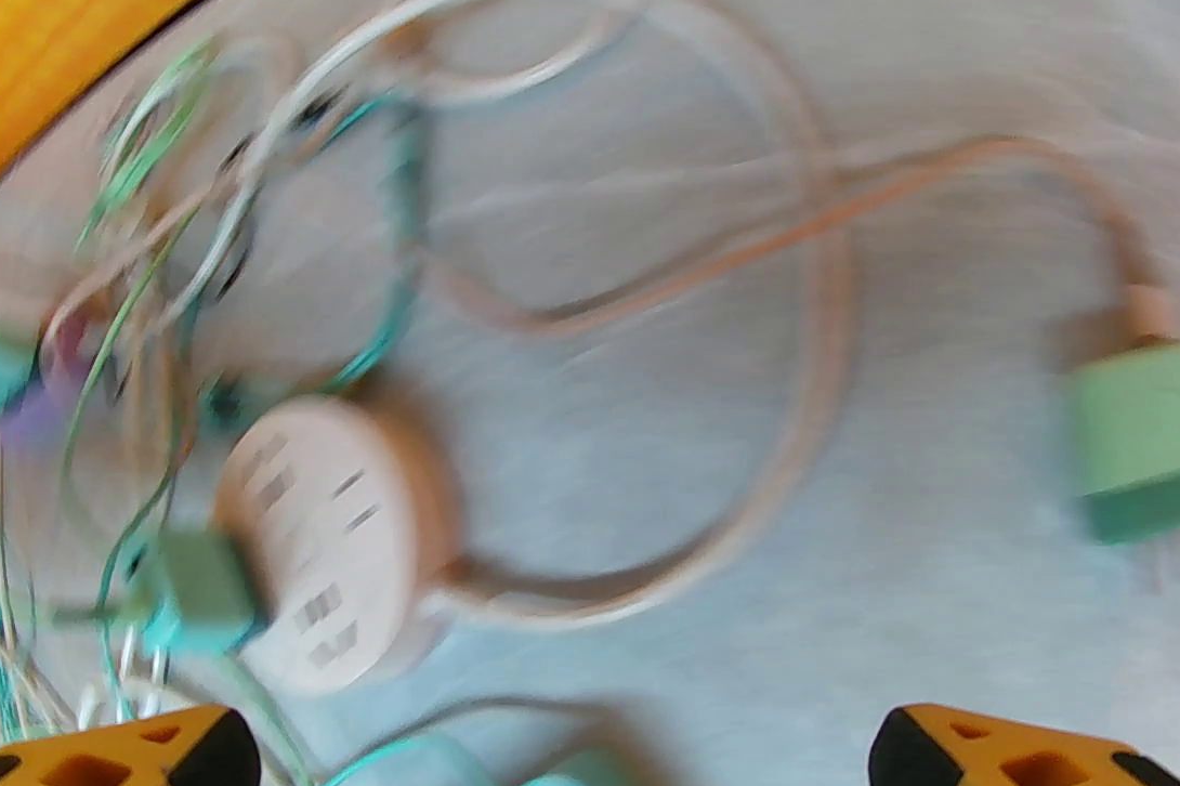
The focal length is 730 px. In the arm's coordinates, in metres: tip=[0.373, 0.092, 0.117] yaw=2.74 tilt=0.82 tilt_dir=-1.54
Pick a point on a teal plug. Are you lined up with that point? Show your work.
Teal plug: pixel (1152, 450)
Spot straight below the gripper: (724, 643)
Error right in the picture ~ 0.118 m
Error up in the picture ~ 0.038 m
Picture right, in the arm's axes = (cos(yaw), sin(yaw)) = (cos(2.74), sin(2.74)) = (-0.920, 0.391)
Picture up, in the arm's axes = (-sin(yaw), cos(yaw)) = (-0.391, -0.920)
Move = error right * picture right + error up * picture up = 0.118 * (-0.920, 0.391) + 0.038 * (-0.391, -0.920) = (-0.123, 0.011) m
Target = tip + move = (0.373, 0.092) + (-0.123, 0.011) = (0.250, 0.103) m
Length of the move = sqrt((-0.123)**2 + 0.011**2) = 0.123 m
Lined up (within 0.02 m)? 0.123 >= 0.02, so no
